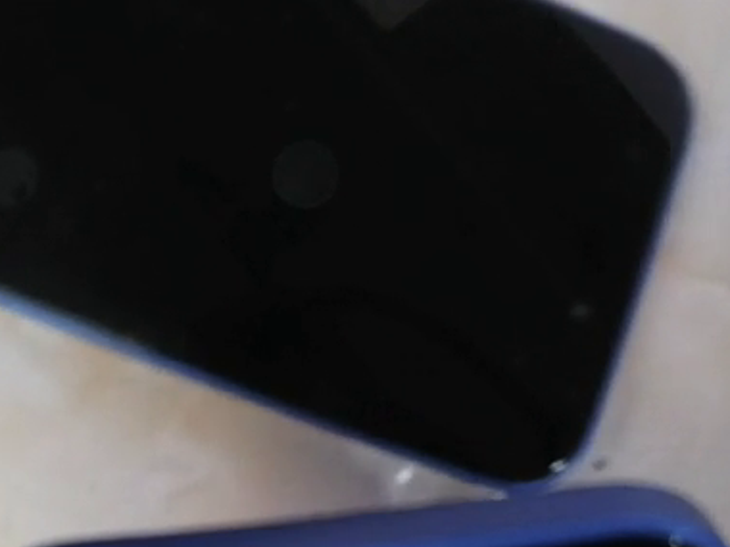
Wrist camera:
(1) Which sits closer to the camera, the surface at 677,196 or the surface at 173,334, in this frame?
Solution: the surface at 173,334
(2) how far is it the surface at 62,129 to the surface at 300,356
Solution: 4.6 cm
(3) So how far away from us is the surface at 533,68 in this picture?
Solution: 14.2 cm
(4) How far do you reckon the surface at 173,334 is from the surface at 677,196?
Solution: 8.2 cm
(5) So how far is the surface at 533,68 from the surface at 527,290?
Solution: 3.3 cm
